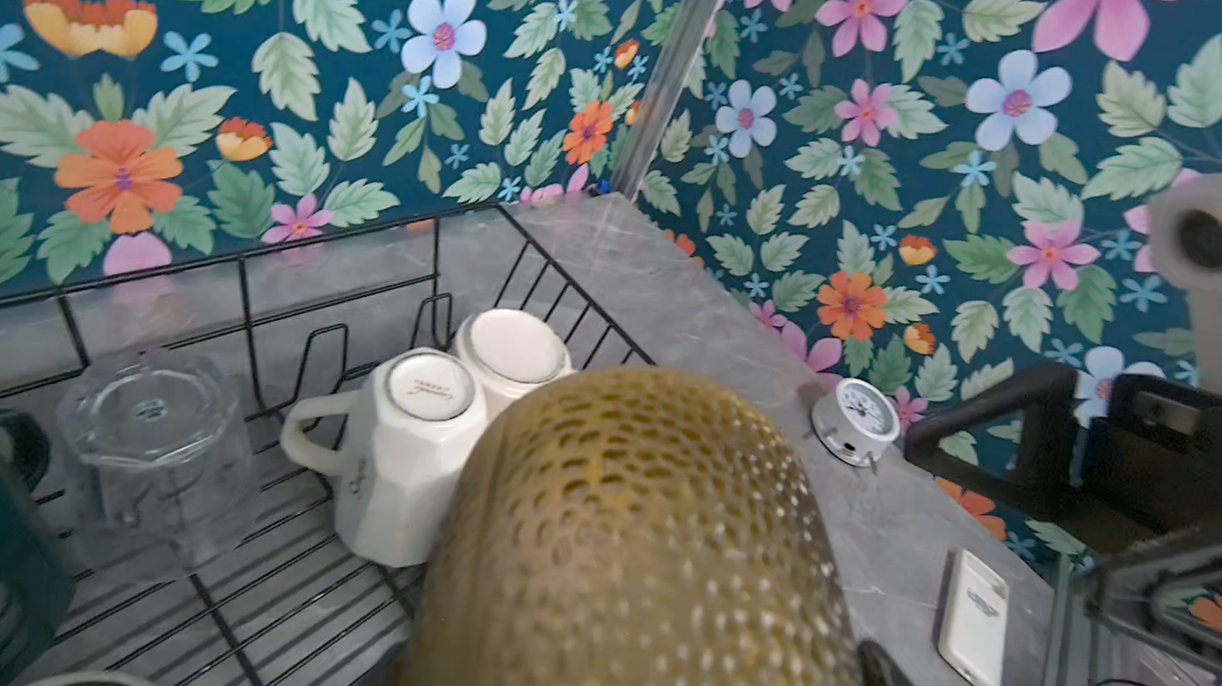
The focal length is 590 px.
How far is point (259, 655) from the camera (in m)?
0.329
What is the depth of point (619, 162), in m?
0.876
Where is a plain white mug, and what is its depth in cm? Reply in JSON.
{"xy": [413, 413], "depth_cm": 30.4}
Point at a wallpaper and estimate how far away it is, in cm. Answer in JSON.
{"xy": [191, 32], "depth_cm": 39.9}
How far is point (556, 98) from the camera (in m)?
0.698
